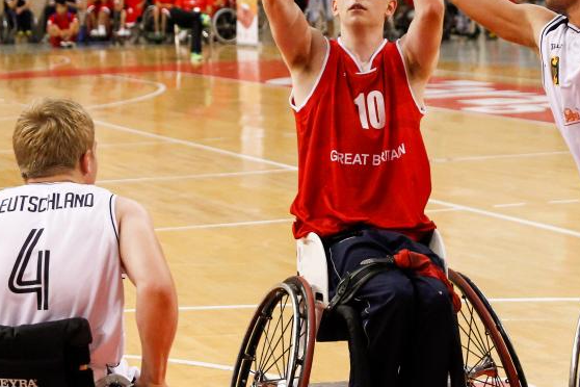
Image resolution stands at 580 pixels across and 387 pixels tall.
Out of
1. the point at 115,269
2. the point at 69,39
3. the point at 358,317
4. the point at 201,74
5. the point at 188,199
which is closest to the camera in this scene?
the point at 115,269

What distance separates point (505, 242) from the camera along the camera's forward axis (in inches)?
347

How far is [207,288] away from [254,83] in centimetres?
1183

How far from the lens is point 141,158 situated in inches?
510

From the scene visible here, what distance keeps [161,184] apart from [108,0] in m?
18.3

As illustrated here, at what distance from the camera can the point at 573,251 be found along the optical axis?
336 inches

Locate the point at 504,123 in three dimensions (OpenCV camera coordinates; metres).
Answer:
(2.01, -0.66, 14.68)

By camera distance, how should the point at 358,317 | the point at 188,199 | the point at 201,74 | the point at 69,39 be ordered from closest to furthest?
the point at 358,317 < the point at 188,199 < the point at 201,74 < the point at 69,39

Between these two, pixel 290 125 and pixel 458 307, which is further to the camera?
pixel 290 125

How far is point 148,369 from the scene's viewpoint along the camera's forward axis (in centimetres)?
365

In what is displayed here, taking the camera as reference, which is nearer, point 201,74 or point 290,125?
point 290,125

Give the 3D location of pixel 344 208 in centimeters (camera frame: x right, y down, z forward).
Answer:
(17, 5, 486)

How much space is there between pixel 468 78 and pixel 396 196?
589 inches

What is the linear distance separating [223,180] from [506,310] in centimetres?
470

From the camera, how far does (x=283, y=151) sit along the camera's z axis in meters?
13.1

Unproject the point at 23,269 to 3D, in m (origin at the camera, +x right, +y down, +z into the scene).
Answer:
(-0.63, 0.18, 3.67)

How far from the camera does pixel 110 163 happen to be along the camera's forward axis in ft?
41.5

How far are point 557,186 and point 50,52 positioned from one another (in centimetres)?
1782

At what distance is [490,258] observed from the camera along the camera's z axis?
8.39 metres

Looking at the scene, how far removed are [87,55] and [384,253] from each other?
2193 cm

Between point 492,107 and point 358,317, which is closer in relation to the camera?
point 358,317

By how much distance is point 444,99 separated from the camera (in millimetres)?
17025

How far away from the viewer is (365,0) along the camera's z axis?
491cm
